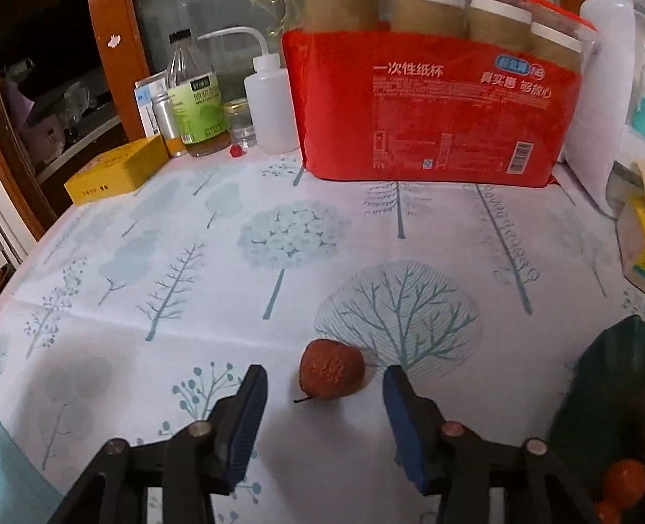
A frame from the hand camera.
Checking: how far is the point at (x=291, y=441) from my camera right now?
12.2 centimetres
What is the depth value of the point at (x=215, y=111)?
36.0 centimetres
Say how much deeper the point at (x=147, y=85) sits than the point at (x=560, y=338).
24.2 centimetres
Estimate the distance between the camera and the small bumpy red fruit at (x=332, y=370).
12.1 centimetres
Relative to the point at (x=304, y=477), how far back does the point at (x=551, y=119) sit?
8.8 centimetres
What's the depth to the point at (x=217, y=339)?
16.8 centimetres
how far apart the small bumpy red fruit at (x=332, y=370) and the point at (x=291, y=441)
4.3 centimetres
